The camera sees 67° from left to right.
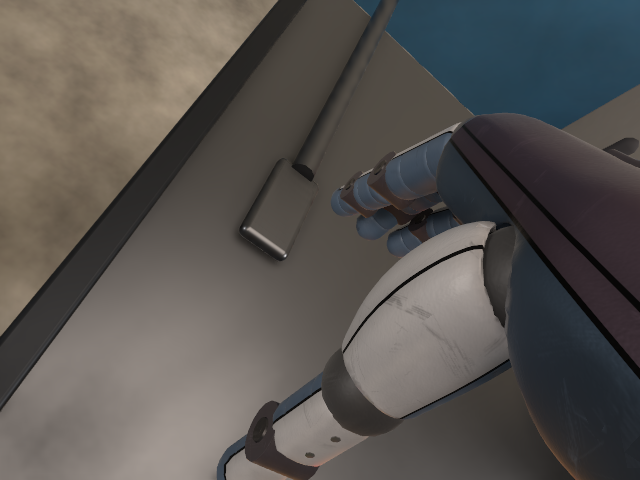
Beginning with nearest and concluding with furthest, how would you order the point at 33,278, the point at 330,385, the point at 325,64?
the point at 330,385
the point at 325,64
the point at 33,278

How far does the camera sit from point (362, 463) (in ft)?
1.60

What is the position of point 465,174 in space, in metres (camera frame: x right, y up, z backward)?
(0.029, 0.013, -0.096)

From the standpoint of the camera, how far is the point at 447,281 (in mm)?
76

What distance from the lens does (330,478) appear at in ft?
1.52

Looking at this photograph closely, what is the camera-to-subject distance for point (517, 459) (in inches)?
24.30

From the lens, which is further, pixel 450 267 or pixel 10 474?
pixel 10 474

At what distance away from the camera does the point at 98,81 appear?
4.777 ft

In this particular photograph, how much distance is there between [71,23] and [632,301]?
176.1 centimetres

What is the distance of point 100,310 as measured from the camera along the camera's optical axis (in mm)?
402

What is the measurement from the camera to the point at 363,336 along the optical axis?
8.7cm

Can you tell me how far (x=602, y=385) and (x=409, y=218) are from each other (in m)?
0.13

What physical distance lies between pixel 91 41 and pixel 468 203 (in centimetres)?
169.3

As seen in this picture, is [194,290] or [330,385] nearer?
[330,385]

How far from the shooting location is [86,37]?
4.885 feet

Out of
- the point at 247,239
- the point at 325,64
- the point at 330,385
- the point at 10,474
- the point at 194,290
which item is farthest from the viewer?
the point at 325,64

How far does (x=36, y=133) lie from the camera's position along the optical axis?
1.29 meters

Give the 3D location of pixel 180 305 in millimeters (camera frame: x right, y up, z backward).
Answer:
(-127, -60, -442)

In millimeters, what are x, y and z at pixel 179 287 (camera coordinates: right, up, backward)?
(-130, -44, -448)

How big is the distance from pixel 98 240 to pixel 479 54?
225.8cm

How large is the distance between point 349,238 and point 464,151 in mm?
494

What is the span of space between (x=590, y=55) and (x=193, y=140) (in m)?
2.20
